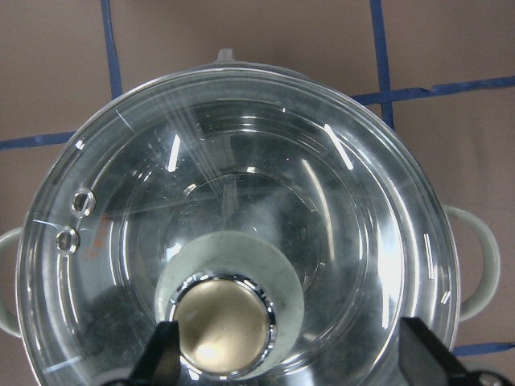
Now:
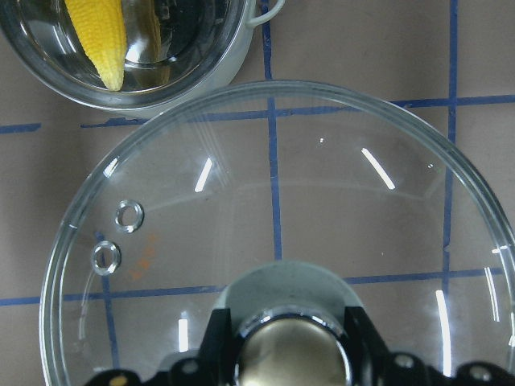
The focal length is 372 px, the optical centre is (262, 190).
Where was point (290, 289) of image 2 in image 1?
moved
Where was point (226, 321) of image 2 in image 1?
on the gripper
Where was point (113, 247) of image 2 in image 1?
moved
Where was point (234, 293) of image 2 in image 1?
moved
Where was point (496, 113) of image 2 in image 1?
out of view
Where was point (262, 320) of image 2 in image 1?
moved
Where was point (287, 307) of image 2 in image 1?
moved
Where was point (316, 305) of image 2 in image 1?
moved
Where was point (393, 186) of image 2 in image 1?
out of view
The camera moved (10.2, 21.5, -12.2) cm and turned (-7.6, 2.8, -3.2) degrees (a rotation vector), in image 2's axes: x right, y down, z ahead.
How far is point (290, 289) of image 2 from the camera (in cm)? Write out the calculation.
Same point in image 1: it moved, so can't triangulate
Depth by eye ≈ 15.3 cm
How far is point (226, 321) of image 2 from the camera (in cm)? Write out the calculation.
Same point in image 1: it moves with the camera, so can't triangulate
Depth by eye ≈ 14.3 cm
